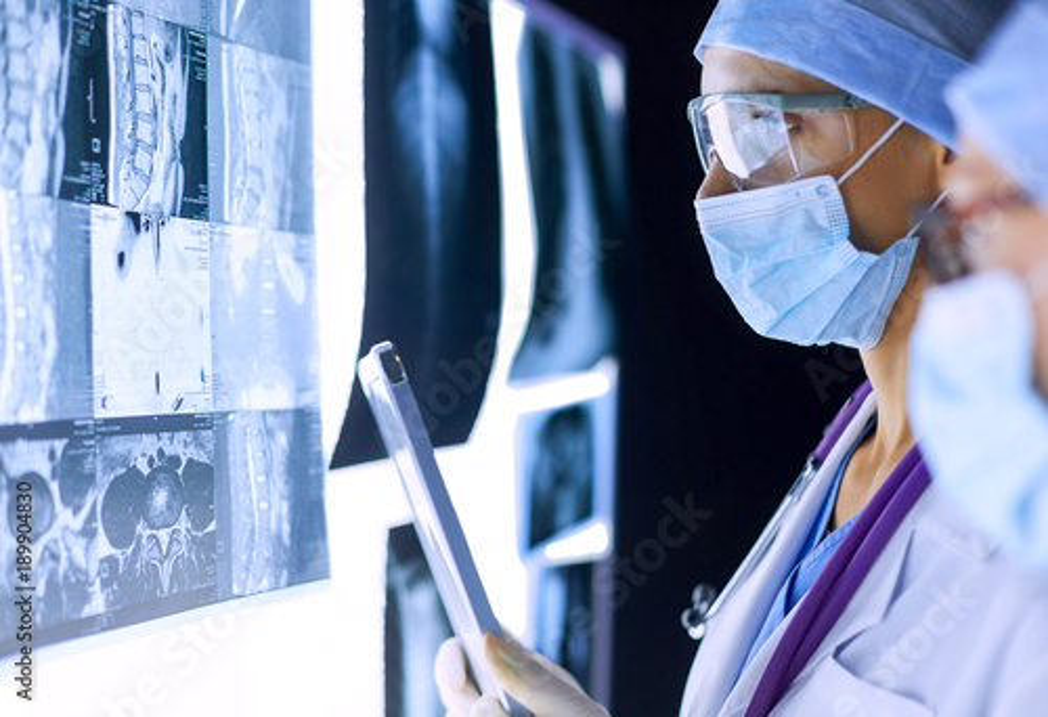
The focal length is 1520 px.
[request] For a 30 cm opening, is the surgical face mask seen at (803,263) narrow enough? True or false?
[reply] True.
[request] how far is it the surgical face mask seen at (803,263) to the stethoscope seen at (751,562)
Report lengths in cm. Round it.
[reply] 23 cm.
